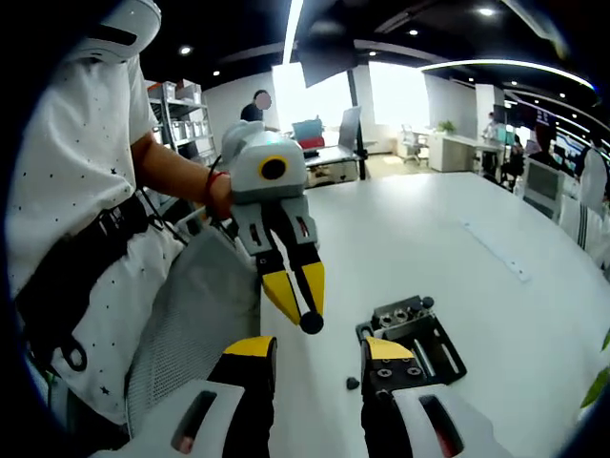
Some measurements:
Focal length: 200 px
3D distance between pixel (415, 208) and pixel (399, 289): 365 millimeters
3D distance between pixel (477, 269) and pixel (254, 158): 482 millimeters
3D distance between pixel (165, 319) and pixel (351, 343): 278 millimeters
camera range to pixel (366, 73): 3144 millimeters
